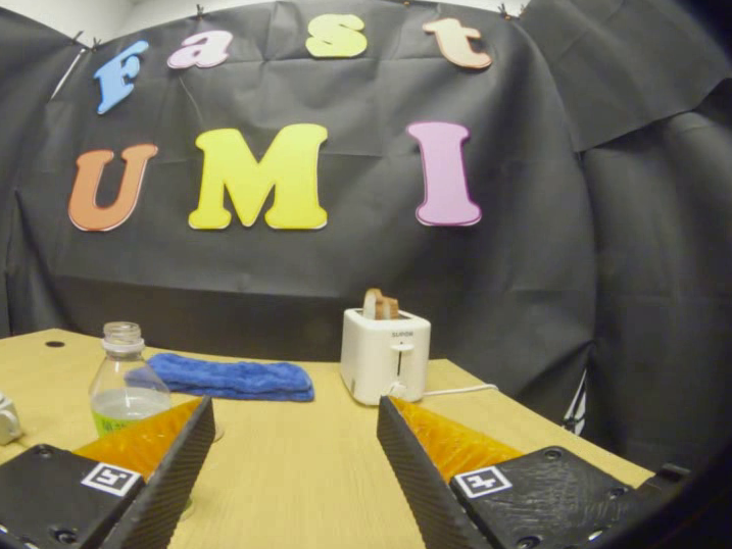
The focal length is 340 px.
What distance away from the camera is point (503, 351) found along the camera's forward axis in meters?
0.749

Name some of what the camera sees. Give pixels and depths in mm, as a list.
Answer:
- bottle (125, 388): 161 mm

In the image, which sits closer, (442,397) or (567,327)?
(442,397)

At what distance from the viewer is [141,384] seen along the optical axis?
0.170 m

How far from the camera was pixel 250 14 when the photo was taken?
848 mm

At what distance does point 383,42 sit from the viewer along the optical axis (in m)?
0.825

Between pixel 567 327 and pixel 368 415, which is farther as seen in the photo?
pixel 567 327

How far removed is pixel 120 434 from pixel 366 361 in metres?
0.444

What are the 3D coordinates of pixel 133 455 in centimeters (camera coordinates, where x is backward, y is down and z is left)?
(-7.5, 7.4, 7.4)

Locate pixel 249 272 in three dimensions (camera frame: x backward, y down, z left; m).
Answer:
(-0.730, -0.003, 0.270)

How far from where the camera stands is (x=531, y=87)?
2.530ft

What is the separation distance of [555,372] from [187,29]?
73.37 inches

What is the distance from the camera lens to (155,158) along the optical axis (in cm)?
74.6

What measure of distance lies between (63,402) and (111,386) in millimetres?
354

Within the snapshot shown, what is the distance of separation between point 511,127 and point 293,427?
94.8 centimetres

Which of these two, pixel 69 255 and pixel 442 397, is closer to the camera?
pixel 442 397

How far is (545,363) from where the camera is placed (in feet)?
2.398

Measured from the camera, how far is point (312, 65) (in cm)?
80.6
